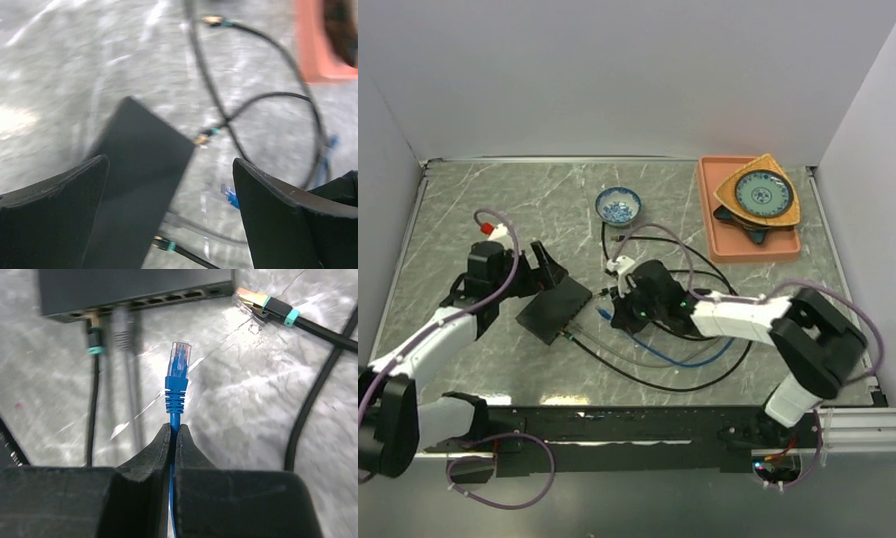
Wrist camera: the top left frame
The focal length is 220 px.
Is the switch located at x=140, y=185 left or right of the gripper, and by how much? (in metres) Left 0.032 metres
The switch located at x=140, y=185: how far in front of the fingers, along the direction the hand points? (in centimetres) 1.9 centimetres
